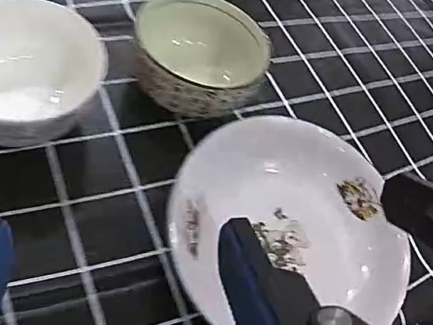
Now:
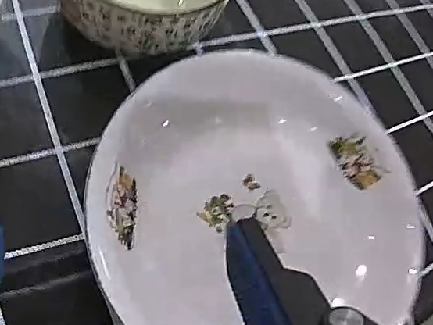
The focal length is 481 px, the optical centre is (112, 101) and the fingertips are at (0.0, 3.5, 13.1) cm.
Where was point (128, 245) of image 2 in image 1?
[195, 257]
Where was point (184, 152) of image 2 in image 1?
[232, 191]
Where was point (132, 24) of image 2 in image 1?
[196, 95]
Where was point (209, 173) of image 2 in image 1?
[249, 206]
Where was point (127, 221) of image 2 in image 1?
[193, 239]
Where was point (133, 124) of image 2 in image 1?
[196, 170]
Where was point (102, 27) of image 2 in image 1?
[172, 97]
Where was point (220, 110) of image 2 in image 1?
[257, 160]
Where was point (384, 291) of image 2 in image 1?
[379, 295]
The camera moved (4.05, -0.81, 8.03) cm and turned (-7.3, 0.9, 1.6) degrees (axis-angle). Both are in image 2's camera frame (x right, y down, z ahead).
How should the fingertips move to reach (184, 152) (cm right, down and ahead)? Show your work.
Match in image 1: (232, 191)
Lens distortion: too large to triangulate
Depth ≈ 24.1 cm
Right of the camera = (x - centre x) * depth / focal length = (184 - 112) * 24.1 / 481 = 3.6 cm
Down from the camera = (y - centre y) * depth / focal length = (152 - 101) * 24.1 / 481 = 2.6 cm
Offset = (right, down, depth) - fingertips = (3.6, 2.6, 24.1) - (0.0, 3.5, 13.1) = (3.6, -0.9, 11.0) cm
Would closing now pinch that exact spot? no
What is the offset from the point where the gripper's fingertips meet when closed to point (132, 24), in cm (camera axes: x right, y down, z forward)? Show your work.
Match in image 1: (196, 95)
Lens distortion: small
With the camera's turn undone = (196, 95) rotated by (7.3, -0.9, -1.6) degrees = (188, 31)
Parallax in x = 188 - 132 = 56 px
Pixels from centre = 188 - 112 = 76 px
Depth = (focal length * move right - pixels from centre * move ahead) / parallax = (481 * 4.05 - 76 * 8.03) / 56 = (1948.05 - 610.28) / 56 = 1337.77 / 56 = 23.9 cm
Right of the camera = (x - centre x) * depth / focal length = (132 - 112) * 23.9 / 481 = 1.0 cm
Down from the camera = (y - centre y) * depth / focal length = (24 - 101) * 23.9 / 481 = -3.8 cm
Offset = (right, down, depth) - fingertips = (1.0, -3.8, 23.9) - (0.0, 3.5, 13.1) = (1.0, -7.3, 10.8) cm
Would closing now pinch that exact spot? no
